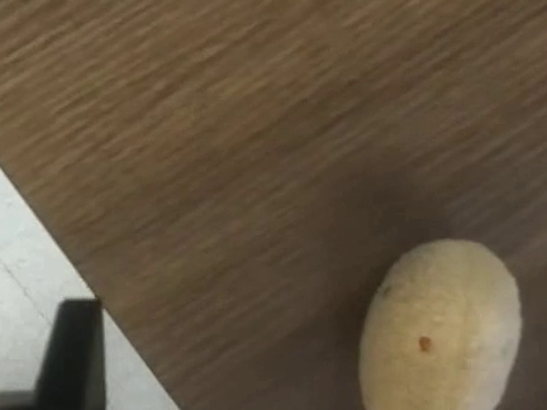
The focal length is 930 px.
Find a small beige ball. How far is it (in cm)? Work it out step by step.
Location: (440, 343)
Edge pixels: (363, 329), (513, 359)
Apparent size = √((513 − 363)² + (359 − 329)²) = 153 px
Real size ≈ 3.6 cm
Depth = focal length × real size ÷ apparent size = 930 × 3.6 ÷ 153 = 21.9 cm
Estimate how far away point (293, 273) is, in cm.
25.2
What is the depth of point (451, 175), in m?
0.245
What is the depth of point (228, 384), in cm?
26.1
